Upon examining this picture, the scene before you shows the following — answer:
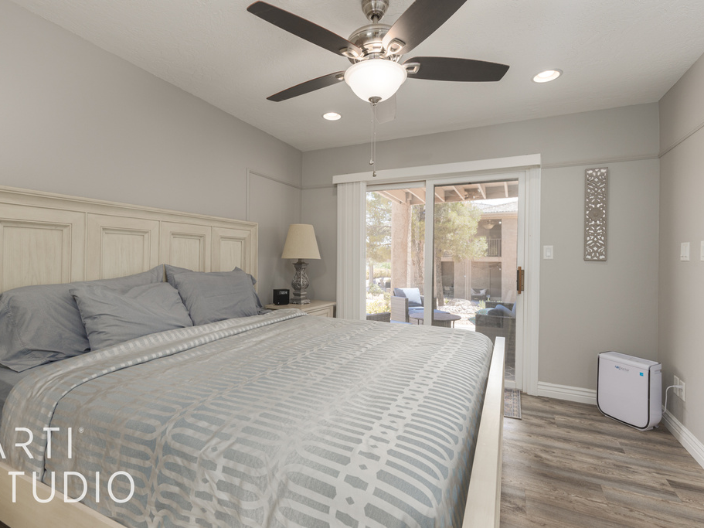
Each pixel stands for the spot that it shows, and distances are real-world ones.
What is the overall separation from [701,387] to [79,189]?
394 centimetres

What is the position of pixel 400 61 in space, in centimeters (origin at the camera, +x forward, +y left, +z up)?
(221, -30, 126)

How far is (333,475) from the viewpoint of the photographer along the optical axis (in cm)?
78

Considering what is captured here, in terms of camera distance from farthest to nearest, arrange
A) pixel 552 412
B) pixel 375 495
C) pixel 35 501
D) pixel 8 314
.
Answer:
1. pixel 552 412
2. pixel 8 314
3. pixel 35 501
4. pixel 375 495

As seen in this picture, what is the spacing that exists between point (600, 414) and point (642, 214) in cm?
164

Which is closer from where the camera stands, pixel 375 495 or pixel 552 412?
pixel 375 495

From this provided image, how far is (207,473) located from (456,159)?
11.1 ft

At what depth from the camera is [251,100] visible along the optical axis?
2916 mm

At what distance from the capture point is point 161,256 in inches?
97.0

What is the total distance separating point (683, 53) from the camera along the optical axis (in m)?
2.25

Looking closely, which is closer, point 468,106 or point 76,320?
point 76,320

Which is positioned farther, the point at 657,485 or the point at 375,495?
the point at 657,485

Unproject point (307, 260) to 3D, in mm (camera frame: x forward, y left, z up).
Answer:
(4240, 545, 38)

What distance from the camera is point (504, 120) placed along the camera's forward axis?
3297 millimetres

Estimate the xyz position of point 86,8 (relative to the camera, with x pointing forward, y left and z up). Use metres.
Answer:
(1.82, 1.40, 1.34)

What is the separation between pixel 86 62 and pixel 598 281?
13.3 ft

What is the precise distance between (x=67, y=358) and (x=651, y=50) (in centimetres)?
364

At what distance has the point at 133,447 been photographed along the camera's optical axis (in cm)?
100

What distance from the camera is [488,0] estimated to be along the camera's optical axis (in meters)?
1.78

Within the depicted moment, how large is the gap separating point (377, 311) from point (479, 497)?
3.26m

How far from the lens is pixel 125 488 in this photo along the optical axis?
100 centimetres

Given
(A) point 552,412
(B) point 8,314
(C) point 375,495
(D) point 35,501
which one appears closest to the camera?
(C) point 375,495

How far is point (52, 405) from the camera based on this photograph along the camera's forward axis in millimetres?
1174
